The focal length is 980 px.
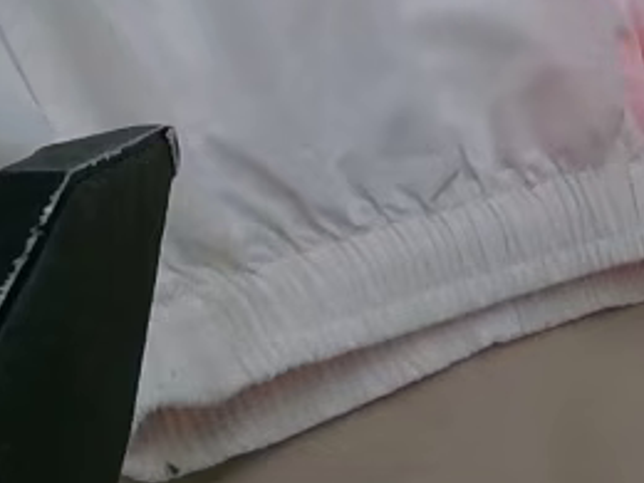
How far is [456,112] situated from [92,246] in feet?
0.502

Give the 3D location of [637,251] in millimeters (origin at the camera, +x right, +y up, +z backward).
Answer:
(75, -2, -227)

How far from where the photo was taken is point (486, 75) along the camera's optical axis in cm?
22.6

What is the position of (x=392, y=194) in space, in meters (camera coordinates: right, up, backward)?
(0.015, 0.010, -0.209)

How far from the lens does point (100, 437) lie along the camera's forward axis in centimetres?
8.1

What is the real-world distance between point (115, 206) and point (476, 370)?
150mm

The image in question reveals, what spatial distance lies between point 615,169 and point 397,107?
58 mm

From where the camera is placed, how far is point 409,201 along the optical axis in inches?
8.30

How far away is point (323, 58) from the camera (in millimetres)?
214

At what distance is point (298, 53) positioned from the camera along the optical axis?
0.696ft

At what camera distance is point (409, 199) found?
21.1cm

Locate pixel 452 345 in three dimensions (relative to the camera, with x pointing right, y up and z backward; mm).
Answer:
(29, -22, -220)

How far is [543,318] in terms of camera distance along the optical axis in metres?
0.230

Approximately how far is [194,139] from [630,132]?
0.110 m

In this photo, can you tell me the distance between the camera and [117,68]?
195 millimetres

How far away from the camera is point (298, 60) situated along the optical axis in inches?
8.31
